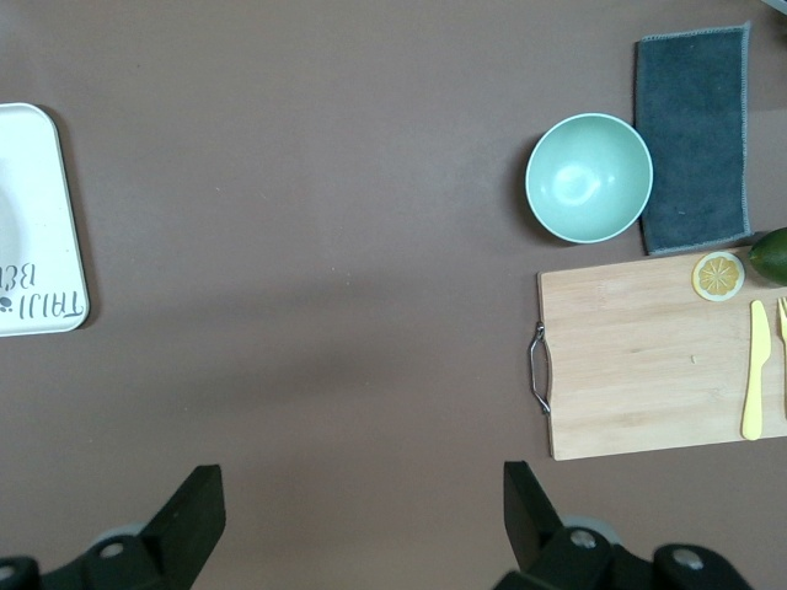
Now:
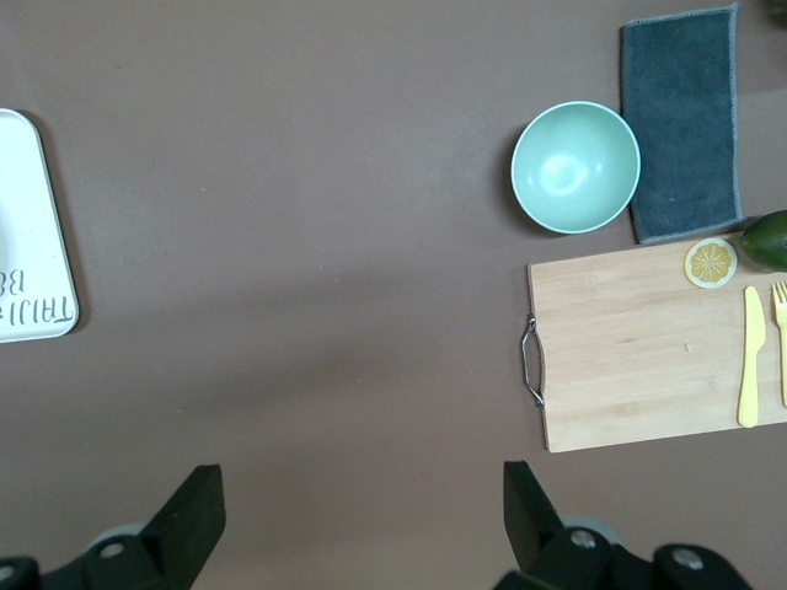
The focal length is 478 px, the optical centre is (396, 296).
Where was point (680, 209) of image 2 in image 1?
[689, 222]
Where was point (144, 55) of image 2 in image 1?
[165, 55]
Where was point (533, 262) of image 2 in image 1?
[543, 270]
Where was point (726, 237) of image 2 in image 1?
[733, 251]
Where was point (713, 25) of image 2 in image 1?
[726, 43]
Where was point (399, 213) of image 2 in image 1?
[412, 218]
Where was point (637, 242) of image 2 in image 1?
[647, 254]
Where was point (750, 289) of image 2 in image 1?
[757, 303]
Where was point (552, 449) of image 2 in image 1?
[557, 456]
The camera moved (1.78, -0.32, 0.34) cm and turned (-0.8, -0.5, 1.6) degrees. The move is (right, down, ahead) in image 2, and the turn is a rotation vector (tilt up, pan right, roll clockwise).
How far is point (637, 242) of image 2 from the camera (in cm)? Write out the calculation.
Same point in image 1: (647, 254)
Lens distortion: small
With the camera's turn undone = (647, 254) rotated by (0.8, 0.5, -1.6) degrees = (651, 240)
Disparity in x = 651 − 637 = 14 px
Pixels from centre = 651 − 396 = 255 px
Depth = (focal length × move right − pixels from centre × move ahead) / disparity = (478 × 1.78 − 255 × 0.34) / 14 = (850.84 − 86.7) / 14 = 764.14 / 14 = 54.6 cm
